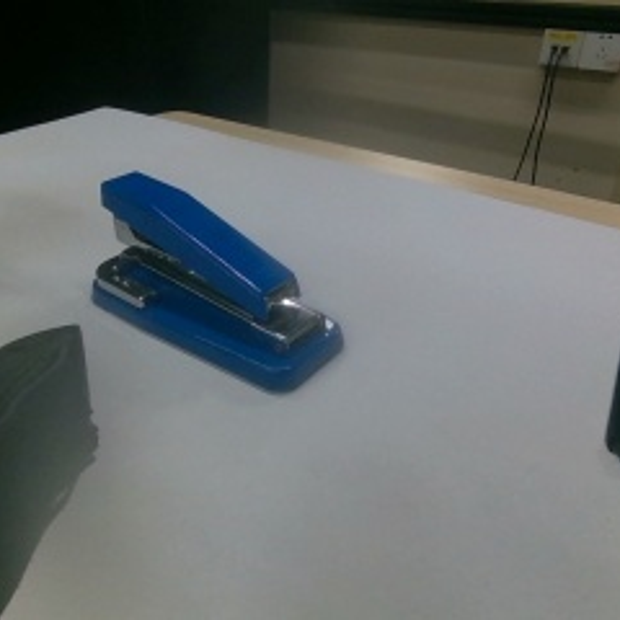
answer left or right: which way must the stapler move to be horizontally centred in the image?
Right
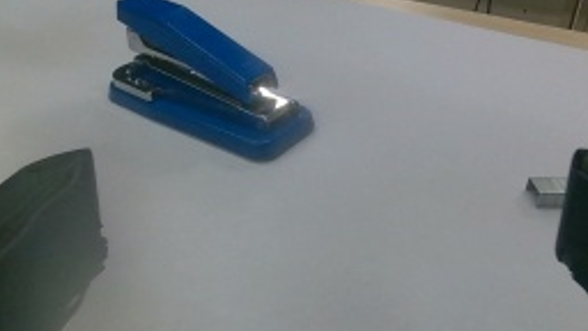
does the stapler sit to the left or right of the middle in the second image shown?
Left
